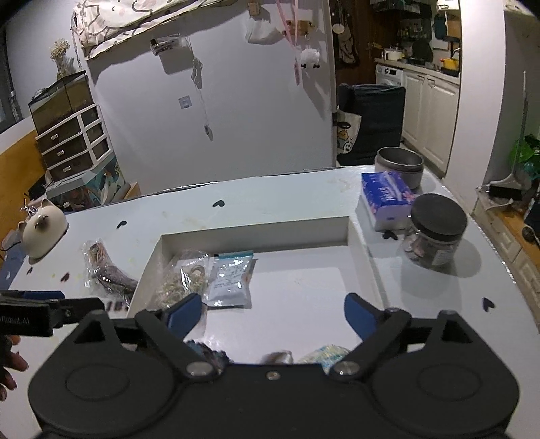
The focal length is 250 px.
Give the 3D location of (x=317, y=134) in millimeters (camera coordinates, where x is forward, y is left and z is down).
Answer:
(1140, -202, -487)

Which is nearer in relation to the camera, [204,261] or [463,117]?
[204,261]

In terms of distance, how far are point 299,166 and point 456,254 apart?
99.3cm

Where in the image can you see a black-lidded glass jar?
[435, 230]

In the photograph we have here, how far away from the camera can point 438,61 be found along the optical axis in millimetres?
1736

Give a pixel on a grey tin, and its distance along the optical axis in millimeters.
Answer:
(400, 165), 455 millimeters

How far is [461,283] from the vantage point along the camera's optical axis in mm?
307

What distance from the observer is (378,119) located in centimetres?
112.2

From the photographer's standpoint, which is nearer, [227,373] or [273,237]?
[227,373]

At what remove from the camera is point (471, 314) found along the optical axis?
0.873ft

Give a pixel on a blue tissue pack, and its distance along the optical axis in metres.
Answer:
(386, 199), 0.390 metres

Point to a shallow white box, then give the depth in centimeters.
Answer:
(257, 235), 40.3 centimeters

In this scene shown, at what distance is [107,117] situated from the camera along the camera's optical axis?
97.3 cm

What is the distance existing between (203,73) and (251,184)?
28.76 inches

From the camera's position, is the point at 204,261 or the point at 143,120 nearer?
the point at 204,261

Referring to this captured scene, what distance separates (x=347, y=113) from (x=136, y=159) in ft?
3.682

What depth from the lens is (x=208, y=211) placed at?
526mm

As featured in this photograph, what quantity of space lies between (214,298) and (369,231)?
28.1cm

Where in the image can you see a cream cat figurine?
(44, 230)

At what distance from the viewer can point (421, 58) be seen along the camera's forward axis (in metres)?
1.829

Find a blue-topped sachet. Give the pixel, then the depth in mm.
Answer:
(231, 279), 369 mm

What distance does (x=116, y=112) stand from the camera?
97.2cm

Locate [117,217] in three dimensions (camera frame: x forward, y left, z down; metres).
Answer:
(0.566, 0.413, -0.044)
